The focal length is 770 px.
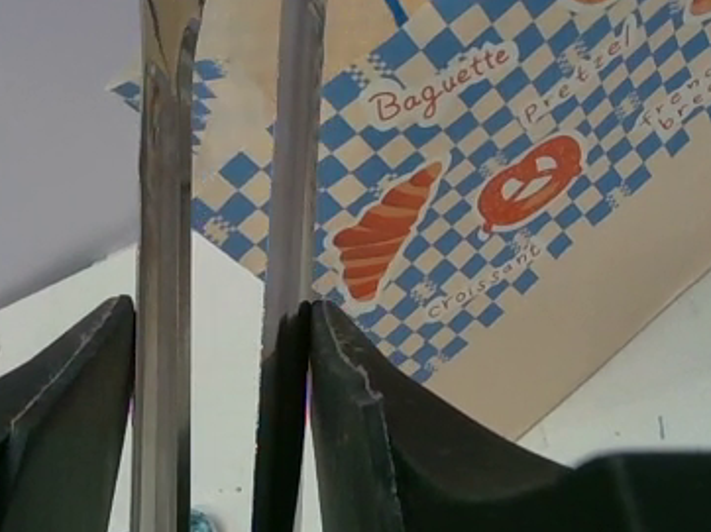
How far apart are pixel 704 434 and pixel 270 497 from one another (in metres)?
0.346

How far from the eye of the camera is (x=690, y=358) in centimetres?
44.0

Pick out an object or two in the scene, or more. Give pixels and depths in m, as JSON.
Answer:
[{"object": "paper bag", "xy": [647, 105], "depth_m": 0.342}]

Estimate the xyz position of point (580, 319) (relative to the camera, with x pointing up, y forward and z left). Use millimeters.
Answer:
(-28, 428, -118)

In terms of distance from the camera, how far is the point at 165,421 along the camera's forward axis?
13.7cm

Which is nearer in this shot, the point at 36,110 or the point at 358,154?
the point at 358,154

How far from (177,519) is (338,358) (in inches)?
1.94

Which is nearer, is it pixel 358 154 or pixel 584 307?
pixel 358 154

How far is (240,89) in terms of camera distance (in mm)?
296

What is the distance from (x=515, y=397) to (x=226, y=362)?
0.253m

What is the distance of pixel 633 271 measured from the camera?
42.2cm

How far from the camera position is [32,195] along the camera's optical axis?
26.42 inches

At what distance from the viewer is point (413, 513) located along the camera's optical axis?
57 mm

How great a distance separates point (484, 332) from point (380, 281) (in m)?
0.082

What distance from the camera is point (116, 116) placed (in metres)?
0.599

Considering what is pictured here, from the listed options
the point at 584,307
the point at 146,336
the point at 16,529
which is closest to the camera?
the point at 16,529

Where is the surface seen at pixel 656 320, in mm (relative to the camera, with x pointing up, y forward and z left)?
(-30, 457, -167)

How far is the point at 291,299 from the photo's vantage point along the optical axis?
149 millimetres
